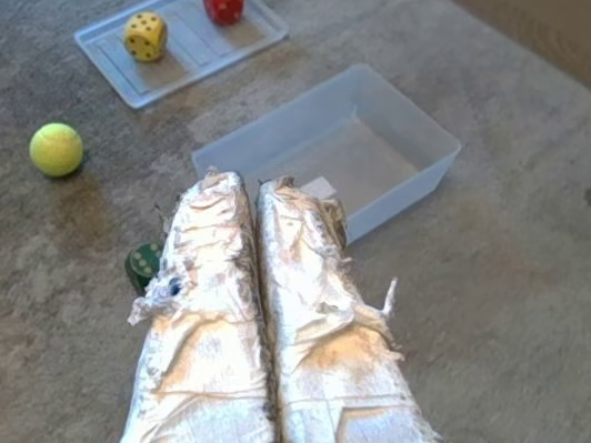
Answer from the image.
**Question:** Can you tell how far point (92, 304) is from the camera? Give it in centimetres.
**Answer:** 78.2 centimetres or so.

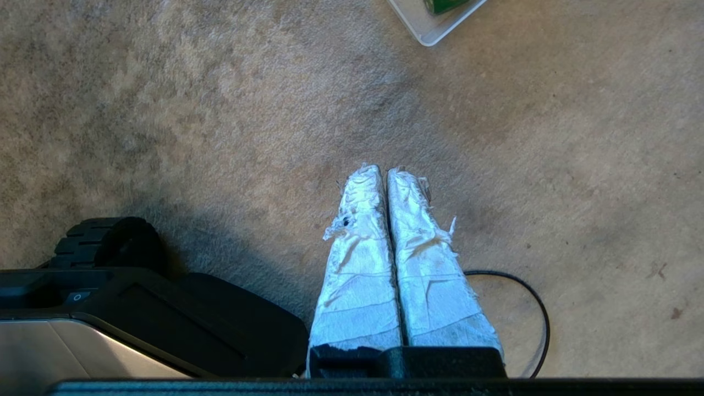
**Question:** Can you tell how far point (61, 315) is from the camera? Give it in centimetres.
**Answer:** 26.4 centimetres or so.

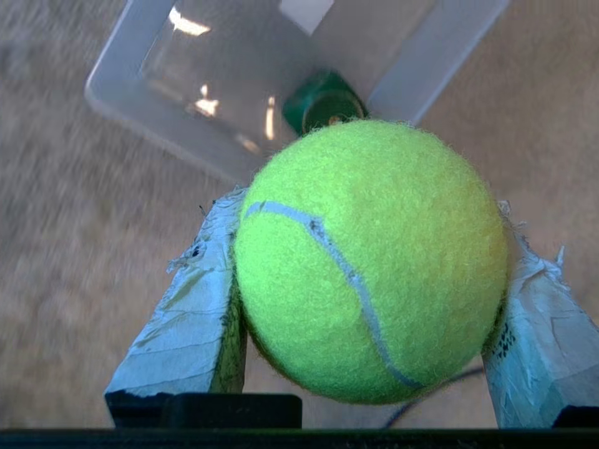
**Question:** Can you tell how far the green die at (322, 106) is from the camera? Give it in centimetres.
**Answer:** 27.5 centimetres or so.

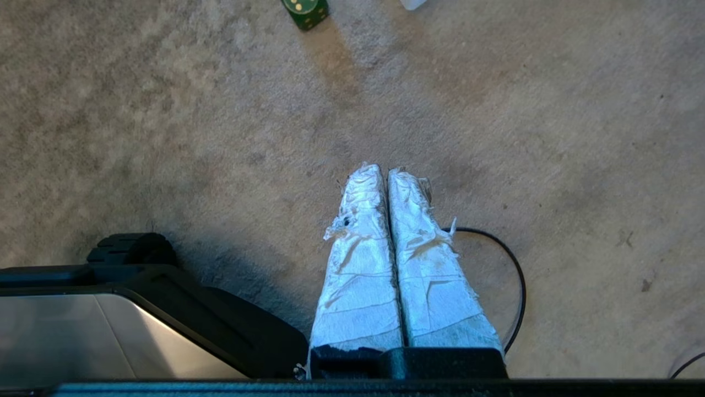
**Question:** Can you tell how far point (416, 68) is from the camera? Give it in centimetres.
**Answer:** 50.2 centimetres or so.

